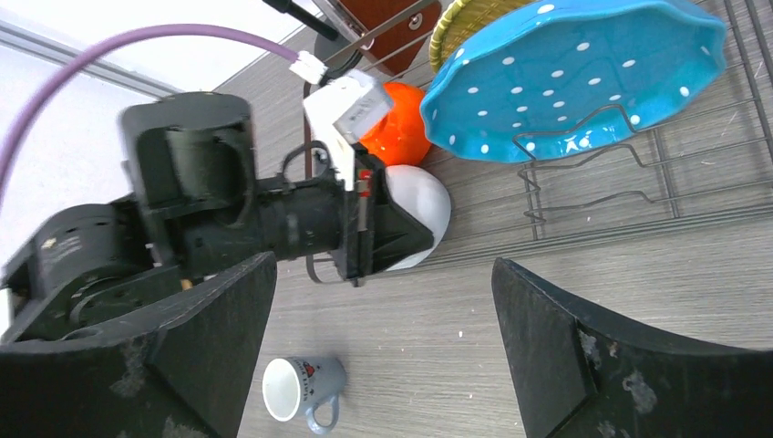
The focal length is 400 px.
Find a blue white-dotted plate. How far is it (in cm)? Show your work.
Pixel: (572, 57)
Edge pixels: (434, 81), (712, 81)
Size in pixels = 712 - 434 = 278 px
True size: about 18.6 cm
Distance from the camera = focal length * true size / size in pixels = 400 * 18.6 / 278 = 26.8 cm
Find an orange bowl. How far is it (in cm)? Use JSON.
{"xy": [396, 141], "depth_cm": 43.2}
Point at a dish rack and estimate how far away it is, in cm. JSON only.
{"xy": [680, 180], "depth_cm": 31.8}
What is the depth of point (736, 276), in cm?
28.9
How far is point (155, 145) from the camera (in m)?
0.208
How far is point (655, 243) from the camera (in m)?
0.323
